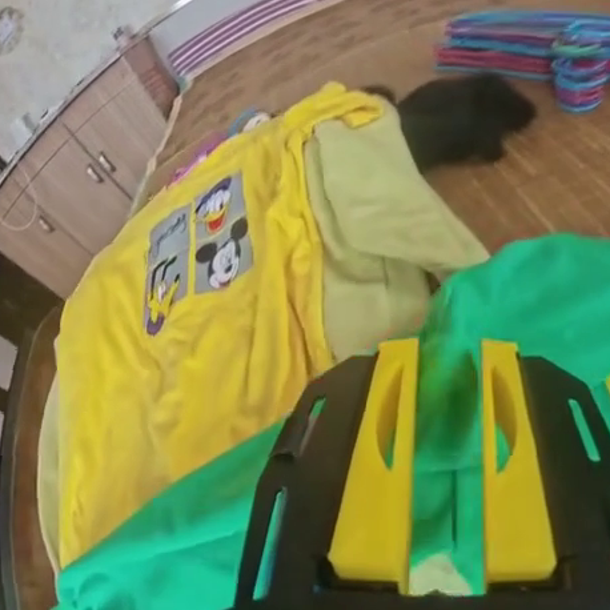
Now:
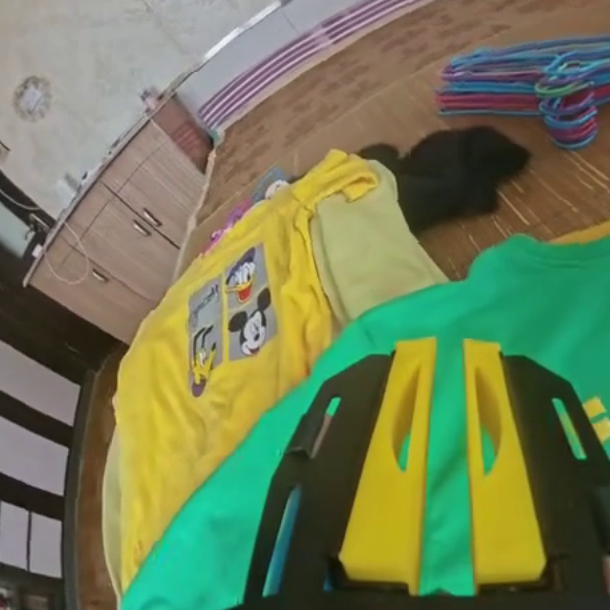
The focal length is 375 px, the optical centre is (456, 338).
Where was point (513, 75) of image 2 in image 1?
[523, 36]
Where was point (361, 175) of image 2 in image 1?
[363, 104]
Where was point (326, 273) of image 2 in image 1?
[321, 196]
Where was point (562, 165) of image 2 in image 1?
[567, 125]
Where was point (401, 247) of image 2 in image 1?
[406, 178]
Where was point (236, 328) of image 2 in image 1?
[204, 259]
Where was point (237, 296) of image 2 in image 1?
[207, 226]
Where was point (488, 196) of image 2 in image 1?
[494, 143]
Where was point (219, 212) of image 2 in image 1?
[183, 152]
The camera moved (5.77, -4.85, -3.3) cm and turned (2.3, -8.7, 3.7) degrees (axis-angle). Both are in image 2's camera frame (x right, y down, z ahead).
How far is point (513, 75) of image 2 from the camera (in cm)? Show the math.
Match in image 1: (523, 36)
Lens distortion: too large to triangulate
Depth by eye ≈ 51.5 cm
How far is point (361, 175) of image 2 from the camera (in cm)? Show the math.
Match in image 1: (363, 104)
Lens distortion: too large to triangulate
Depth by eye ≈ 45.2 cm
